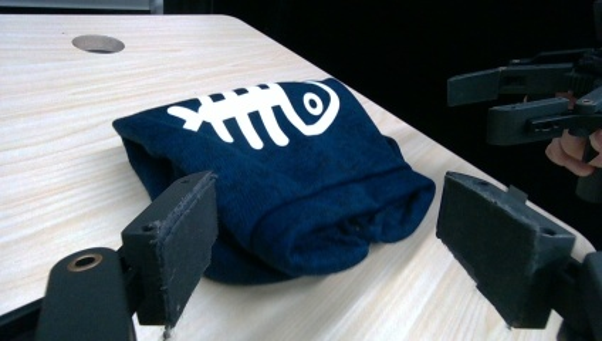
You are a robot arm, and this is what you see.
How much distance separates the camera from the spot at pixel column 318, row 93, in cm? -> 27.2
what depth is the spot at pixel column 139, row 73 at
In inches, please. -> 12.6
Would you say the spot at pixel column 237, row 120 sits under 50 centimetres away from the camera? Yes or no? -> Yes.
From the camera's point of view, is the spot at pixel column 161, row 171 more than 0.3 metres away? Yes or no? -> No.
